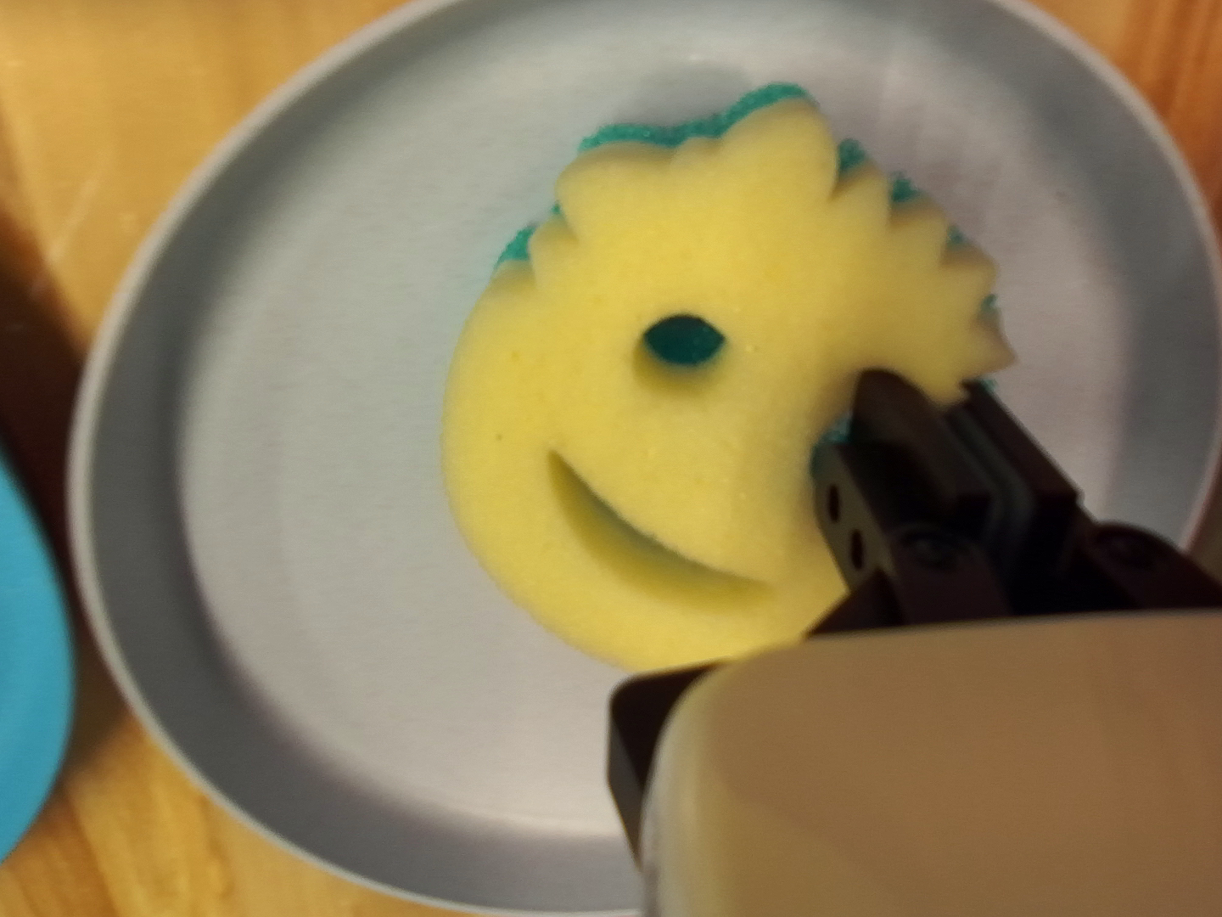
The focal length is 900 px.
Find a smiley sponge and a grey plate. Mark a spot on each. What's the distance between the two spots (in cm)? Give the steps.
Smiley sponge: pixel (737, 272), depth: about 13.9 cm
Grey plate: pixel (363, 699), depth: about 23.4 cm
Difference across the image: about 12.0 cm
Depth difference = 23.4 - 13.9 = 9.5 cm
Distance = sqrt(difference across the image^2 + depth difference^2) = sqrt(12.0^2 + 9.5^2) = 15.3 cm
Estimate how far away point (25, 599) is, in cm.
19.8
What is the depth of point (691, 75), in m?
0.167
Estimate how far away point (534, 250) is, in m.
0.142
